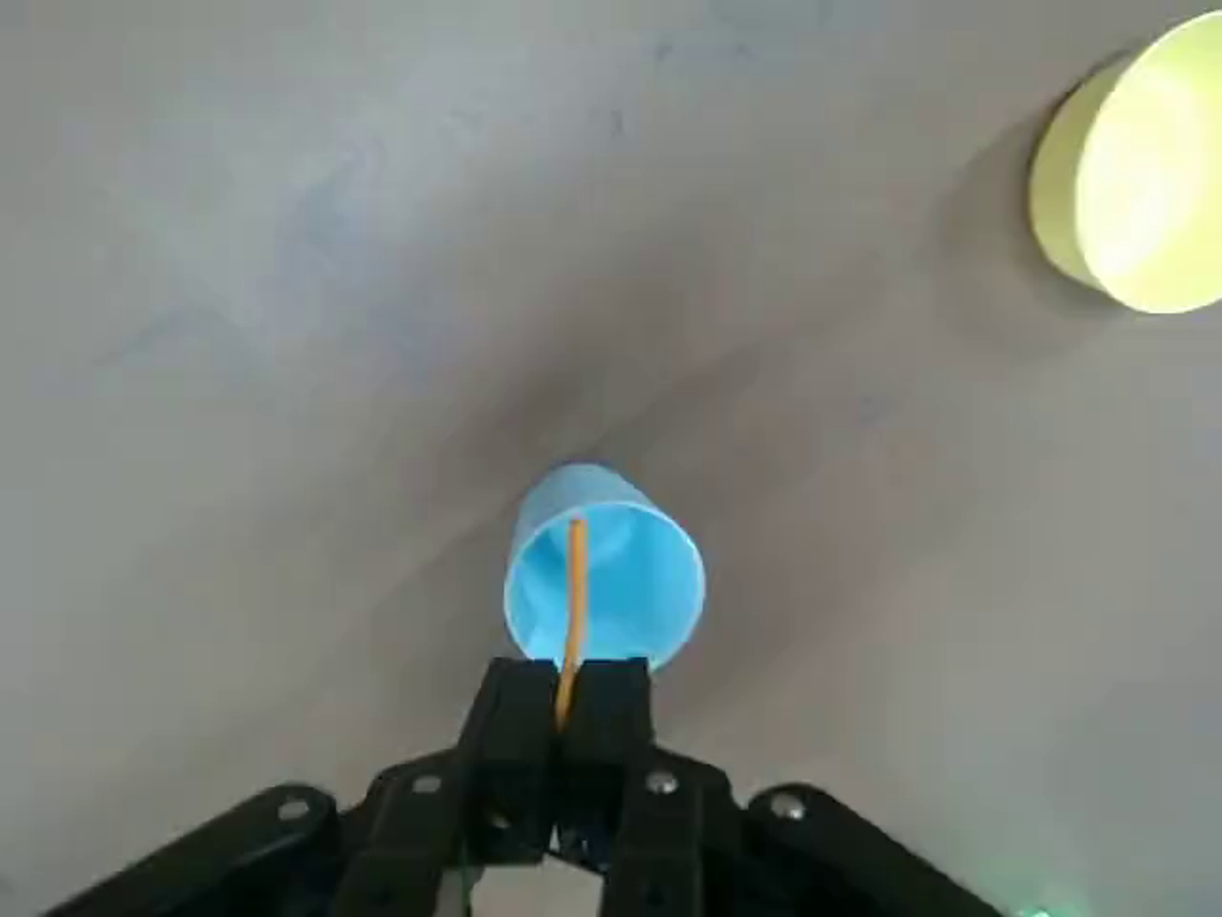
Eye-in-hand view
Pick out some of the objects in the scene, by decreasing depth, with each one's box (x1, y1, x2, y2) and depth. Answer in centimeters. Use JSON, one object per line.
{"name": "yellow cup", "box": [1029, 11, 1222, 313], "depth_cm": 35.2}
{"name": "blue cup", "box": [504, 464, 705, 669], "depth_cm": 33.2}

